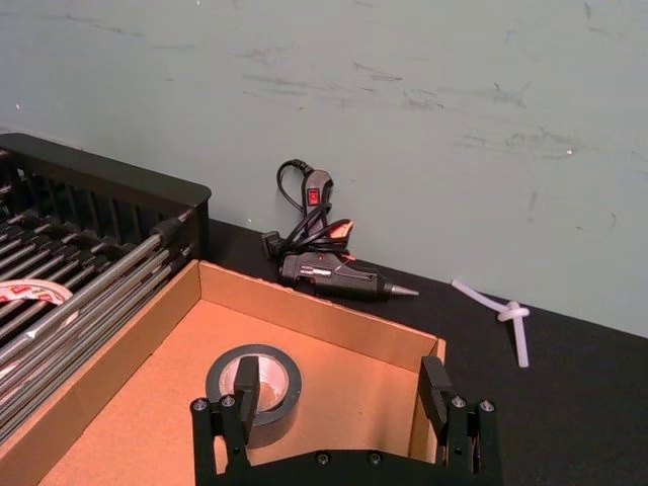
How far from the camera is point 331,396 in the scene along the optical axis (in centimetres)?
27.7

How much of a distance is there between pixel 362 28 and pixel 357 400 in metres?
0.272

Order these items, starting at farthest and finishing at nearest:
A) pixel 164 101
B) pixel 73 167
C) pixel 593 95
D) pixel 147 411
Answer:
pixel 164 101, pixel 73 167, pixel 593 95, pixel 147 411

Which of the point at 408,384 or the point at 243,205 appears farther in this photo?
the point at 243,205

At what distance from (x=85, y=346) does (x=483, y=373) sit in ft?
0.912

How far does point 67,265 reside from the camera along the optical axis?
0.335 m

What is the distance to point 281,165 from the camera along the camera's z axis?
1.226 feet

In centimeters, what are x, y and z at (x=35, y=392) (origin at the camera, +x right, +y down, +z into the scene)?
(-15.2, 7.5, 20.7)

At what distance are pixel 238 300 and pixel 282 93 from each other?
0.180 m

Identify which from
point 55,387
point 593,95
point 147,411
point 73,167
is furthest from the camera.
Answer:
point 73,167

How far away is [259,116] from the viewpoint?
0.361m

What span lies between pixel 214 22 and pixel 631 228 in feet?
1.239

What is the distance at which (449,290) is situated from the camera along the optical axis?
389 mm

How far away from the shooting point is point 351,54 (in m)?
0.309

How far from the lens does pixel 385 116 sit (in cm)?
32.6

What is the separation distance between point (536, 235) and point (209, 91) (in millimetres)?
318

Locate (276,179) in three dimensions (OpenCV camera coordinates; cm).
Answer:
(-4.9, -6.8, 39.2)

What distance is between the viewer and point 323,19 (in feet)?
0.992

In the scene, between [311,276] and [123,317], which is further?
[311,276]

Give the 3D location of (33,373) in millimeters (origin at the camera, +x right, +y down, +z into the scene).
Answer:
(-150, 64, 203)

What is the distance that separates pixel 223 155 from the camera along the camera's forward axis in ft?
1.299

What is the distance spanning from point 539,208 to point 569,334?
122mm

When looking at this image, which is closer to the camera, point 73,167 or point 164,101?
point 73,167
